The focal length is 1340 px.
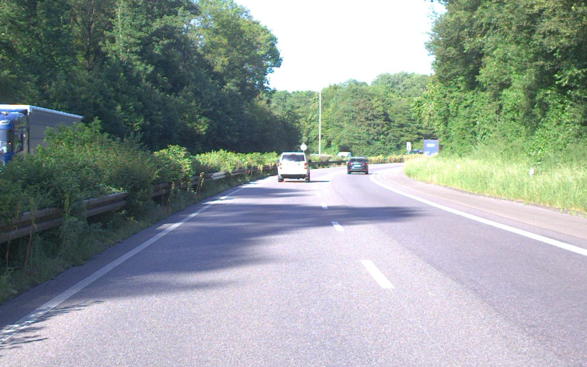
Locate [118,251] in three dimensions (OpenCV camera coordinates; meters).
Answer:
(-2.79, 1.07, 21.30)

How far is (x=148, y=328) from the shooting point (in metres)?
12.0

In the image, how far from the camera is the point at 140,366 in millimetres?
9751

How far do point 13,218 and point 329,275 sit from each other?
4317mm

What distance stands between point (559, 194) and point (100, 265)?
24.2m

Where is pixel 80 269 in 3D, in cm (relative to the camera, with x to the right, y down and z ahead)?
(-285, 115, 1793)

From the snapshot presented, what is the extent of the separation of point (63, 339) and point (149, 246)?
11.0 meters

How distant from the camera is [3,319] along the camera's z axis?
1249 centimetres

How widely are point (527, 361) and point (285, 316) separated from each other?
3.20m

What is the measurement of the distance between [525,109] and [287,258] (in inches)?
1934

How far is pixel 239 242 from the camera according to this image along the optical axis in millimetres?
23567

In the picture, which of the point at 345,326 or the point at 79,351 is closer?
the point at 79,351

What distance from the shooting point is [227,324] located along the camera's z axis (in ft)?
39.9

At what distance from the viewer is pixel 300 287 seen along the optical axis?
1566 cm

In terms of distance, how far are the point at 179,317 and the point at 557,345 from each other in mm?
3627

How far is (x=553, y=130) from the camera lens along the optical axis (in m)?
60.9

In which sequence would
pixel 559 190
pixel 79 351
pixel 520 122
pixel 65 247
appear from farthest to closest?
pixel 520 122 → pixel 559 190 → pixel 65 247 → pixel 79 351

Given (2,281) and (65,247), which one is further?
(65,247)

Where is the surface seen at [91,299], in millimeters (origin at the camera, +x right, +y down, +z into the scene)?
(-2130, 1214, 14143)

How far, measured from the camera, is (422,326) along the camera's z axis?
12.1 meters

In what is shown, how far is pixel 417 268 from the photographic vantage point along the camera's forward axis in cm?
1826

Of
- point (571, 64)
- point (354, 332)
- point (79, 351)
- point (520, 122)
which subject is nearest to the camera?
point (79, 351)

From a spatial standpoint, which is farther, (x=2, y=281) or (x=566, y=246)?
(x=566, y=246)
